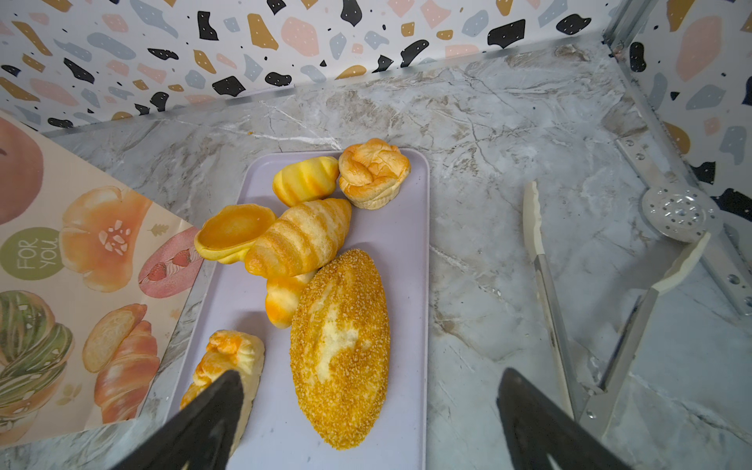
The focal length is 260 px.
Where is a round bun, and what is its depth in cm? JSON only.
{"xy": [374, 169], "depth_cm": 32.0}
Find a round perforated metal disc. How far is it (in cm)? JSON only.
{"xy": [680, 209], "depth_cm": 27.7}
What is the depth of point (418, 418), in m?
0.247
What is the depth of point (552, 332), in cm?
22.5
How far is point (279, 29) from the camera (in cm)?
42.3
